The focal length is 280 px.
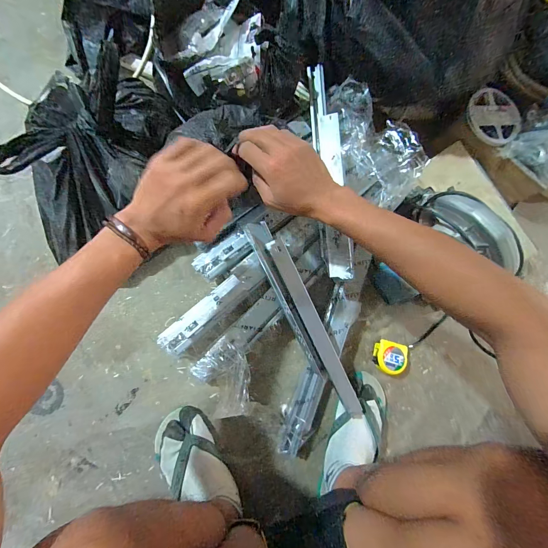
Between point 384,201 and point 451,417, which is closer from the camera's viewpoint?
point 384,201

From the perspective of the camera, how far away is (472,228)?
504 millimetres

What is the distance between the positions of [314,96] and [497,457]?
1.904 feet

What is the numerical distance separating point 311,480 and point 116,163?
2.177ft

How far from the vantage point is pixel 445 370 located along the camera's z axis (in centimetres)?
64.4

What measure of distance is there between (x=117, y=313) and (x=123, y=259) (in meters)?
0.328

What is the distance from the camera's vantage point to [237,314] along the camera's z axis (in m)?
0.575

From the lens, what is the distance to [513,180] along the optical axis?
67.0cm

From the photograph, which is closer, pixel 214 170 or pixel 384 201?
pixel 214 170

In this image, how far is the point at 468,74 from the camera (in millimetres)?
587

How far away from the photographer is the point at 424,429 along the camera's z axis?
60.4cm

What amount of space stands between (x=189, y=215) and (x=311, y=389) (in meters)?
0.407

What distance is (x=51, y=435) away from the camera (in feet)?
1.684

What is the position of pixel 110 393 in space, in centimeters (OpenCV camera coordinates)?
(-31.6, 23.0, 53.8)

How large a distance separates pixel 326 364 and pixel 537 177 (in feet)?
2.112

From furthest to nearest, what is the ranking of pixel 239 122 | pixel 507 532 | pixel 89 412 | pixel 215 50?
pixel 89 412 → pixel 215 50 → pixel 239 122 → pixel 507 532

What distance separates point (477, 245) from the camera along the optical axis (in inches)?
19.86

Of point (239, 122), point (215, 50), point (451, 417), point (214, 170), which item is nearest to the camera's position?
point (214, 170)

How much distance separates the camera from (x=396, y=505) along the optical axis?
0.288 m

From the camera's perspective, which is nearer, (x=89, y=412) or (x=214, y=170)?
(x=214, y=170)

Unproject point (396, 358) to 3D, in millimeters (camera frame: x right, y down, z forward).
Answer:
(257, 176, 584)

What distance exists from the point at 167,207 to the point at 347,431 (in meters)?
0.509

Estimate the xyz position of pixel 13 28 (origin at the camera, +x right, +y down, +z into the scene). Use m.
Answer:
(-0.549, -0.516, 0.587)
